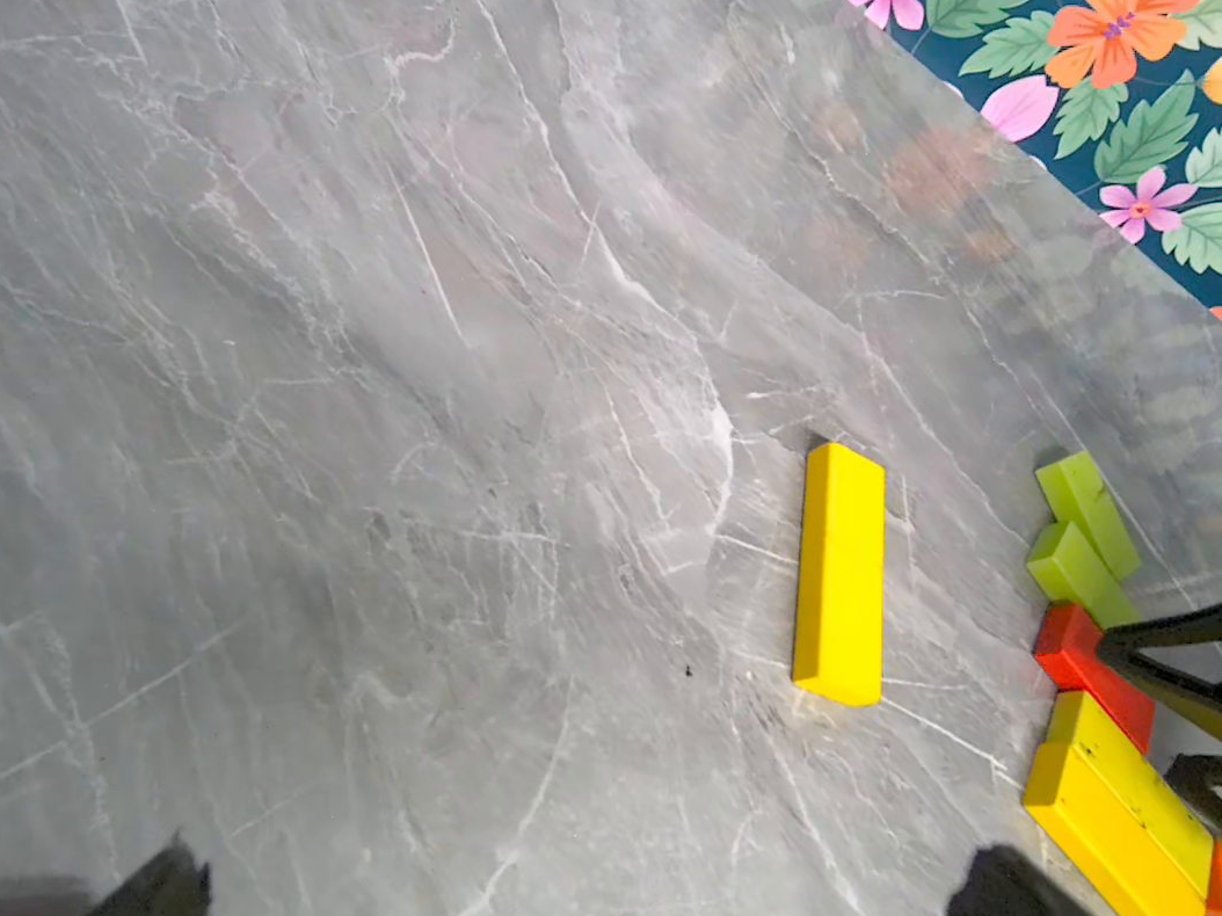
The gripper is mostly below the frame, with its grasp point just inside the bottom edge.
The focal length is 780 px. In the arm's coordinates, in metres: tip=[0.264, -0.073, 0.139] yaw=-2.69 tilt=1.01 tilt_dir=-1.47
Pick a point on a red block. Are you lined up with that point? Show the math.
Red block: at (1067, 646)
Spot straight below the gripper: (356, 870)
Gap right in the picture ≈ 0.293 m
Gap up in the picture ≈ 0.079 m
Picture right, in the arm's axes = (cos(yaw), sin(yaw)) = (cos(-2.69), sin(-2.69)) = (-0.900, -0.436)
Picture up, in the arm's axes = (-sin(yaw), cos(yaw)) = (0.436, -0.900)
Move = gap right · picture right + gap up · picture up = 0.293 · (-0.900, -0.436) + 0.079 · (0.436, -0.900) = (-0.229, -0.199) m
Target = tip + move = (0.264, -0.073) + (-0.229, -0.199) = (0.035, -0.272) m
Distance to move = √((-0.229)² + (-0.199)²) = 0.303 m
Lined up (within 0.02 m)? 0.303 ≥ 0.02, so no
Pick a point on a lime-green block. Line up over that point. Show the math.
Lime-green block: at (1074, 486)
Spot straight below the gripper: (356, 870)
Gap right in the picture ≈ 0.317 m
Gap up in the picture ≈ 0.152 m
Picture right, in the arm's axes = (cos(yaw), sin(yaw)) = (cos(-2.69), sin(-2.69)) = (-0.900, -0.436)
Picture up, in the arm's axes = (-sin(yaw), cos(yaw)) = (0.436, -0.900)
Move = gap right · picture right + gap up · picture up = 0.317 · (-0.900, -0.436) + 0.152 · (0.436, -0.900) = (-0.219, -0.275) m
Target = tip + move = (0.264, -0.073) + (-0.219, -0.275) = (0.045, -0.348) m
Distance to move = √((-0.219)² + (-0.275)²) = 0.352 m
Lined up before moving (within 0.02 m)? 0.352 ≥ 0.02, so no
